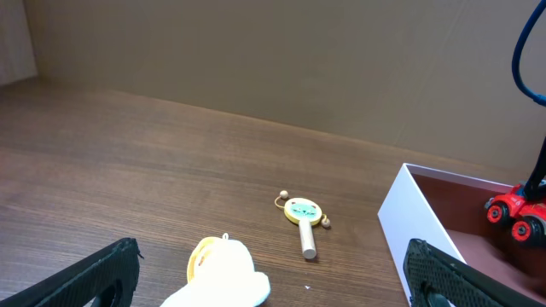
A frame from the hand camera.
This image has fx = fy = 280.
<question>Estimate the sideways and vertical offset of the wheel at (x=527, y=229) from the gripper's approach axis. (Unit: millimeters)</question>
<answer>right: 276 mm; down: 133 mm</answer>
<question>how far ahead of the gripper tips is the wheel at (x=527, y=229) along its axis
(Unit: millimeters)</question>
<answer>162 mm</answer>
